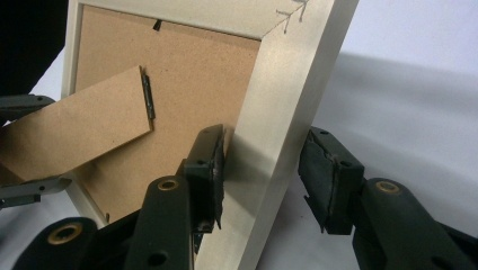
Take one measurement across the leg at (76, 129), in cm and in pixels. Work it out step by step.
Actual size ≈ 4.8 cm
Endpoints: (63, 99), (90, 160)
Apparent size = √((90 - 63)² + (160 - 99)²) = 67 px
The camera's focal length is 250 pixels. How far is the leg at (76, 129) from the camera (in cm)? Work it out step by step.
Depth = focal length · actual size / apparent size = 250 · 4.8 / 67 = 17.9 cm
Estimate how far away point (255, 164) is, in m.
0.09
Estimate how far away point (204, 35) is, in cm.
11.2
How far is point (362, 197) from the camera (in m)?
0.07
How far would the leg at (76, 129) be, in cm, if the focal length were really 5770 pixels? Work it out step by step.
Depth = focal length · actual size / apparent size = 5770 · 4.8 / 67 = 413.4 cm
